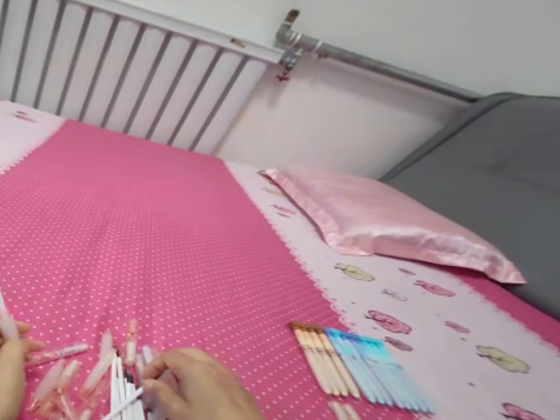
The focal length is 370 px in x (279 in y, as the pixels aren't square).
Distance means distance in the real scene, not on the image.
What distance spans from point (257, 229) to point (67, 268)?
0.589 m

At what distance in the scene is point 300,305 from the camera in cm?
65.9

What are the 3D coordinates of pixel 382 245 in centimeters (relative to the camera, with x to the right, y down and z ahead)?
(23.8, 13.1, 115.8)

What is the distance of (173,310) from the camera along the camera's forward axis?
0.459 metres

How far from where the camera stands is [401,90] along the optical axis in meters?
1.900

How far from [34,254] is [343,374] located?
1.466ft

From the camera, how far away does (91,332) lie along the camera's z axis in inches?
13.41

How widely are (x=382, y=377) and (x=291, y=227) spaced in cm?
62.1

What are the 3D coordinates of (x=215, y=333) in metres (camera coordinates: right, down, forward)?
(-0.064, 0.198, 0.452)

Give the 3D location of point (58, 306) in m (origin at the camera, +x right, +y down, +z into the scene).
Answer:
(-0.229, 0.136, 0.353)

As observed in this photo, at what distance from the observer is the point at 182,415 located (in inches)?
9.29

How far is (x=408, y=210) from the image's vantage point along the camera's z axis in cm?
131.6

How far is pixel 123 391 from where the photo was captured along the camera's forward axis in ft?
0.946

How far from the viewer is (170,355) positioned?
0.294m

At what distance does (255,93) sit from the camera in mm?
1744
